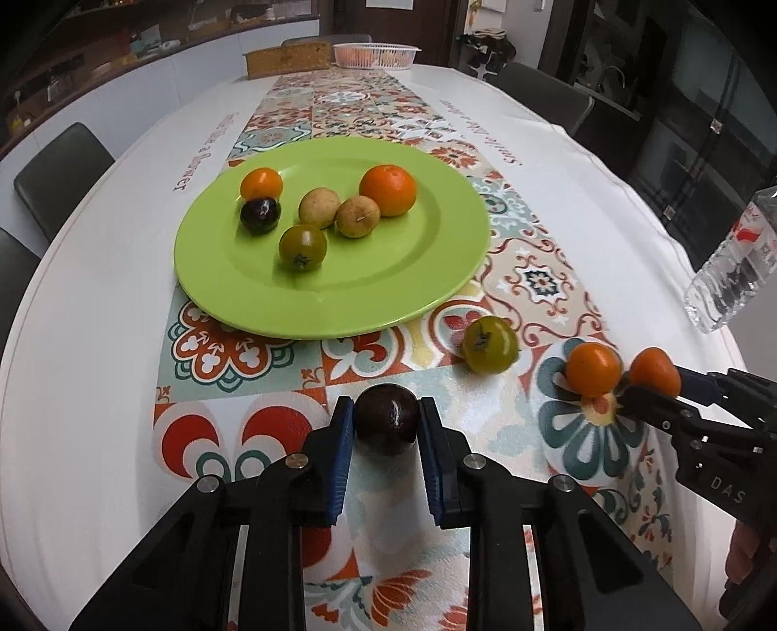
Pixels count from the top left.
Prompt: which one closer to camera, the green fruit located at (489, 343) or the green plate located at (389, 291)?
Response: The green fruit sits closer.

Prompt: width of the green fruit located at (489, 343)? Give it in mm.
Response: Probably around 28 millimeters.

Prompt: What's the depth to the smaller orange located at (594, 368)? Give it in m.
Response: Around 0.125 meters.

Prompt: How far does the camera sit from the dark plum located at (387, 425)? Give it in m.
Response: Around 0.106 meters.

